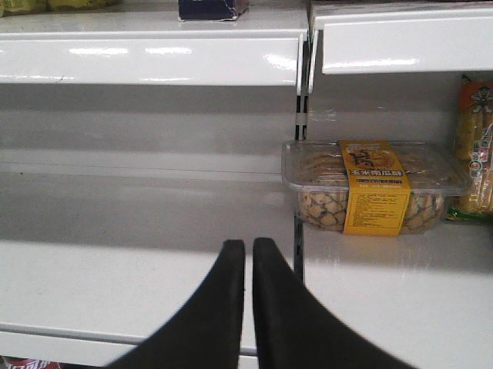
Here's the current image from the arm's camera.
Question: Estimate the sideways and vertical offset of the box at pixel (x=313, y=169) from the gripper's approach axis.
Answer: right: 97mm and down: 111mm

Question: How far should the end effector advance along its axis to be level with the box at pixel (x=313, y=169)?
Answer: 386mm

